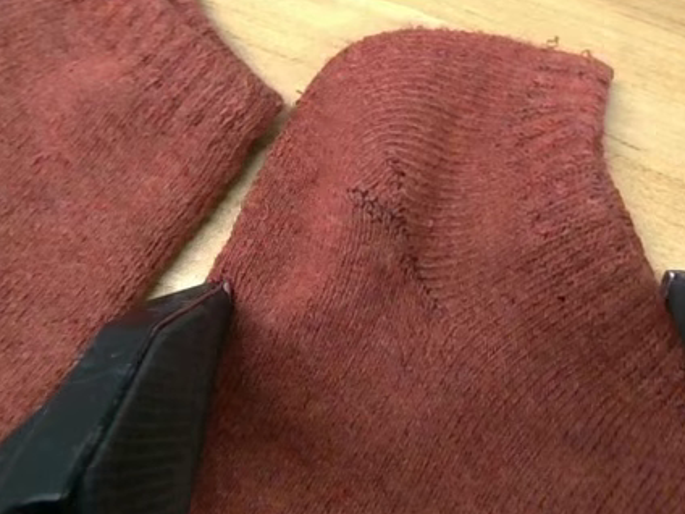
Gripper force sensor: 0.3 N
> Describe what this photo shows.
Two pieces of reddish knitted fabric, which look like socks, lie on a pale wood-grain surface. The one nearer the middle has a line of dark stitching or marks where the knit changes direction. Black gripper fingers come in from the left and right edges.
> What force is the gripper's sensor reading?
0.3 N
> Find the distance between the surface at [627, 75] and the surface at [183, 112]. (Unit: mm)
about 85 mm
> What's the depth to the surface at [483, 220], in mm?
about 102 mm
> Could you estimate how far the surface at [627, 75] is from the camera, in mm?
about 119 mm
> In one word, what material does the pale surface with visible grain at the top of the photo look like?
Wood
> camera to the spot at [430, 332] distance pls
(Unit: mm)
about 99 mm
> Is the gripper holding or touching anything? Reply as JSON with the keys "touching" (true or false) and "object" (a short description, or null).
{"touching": true, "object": "reddish-brown knitted fabric item"}
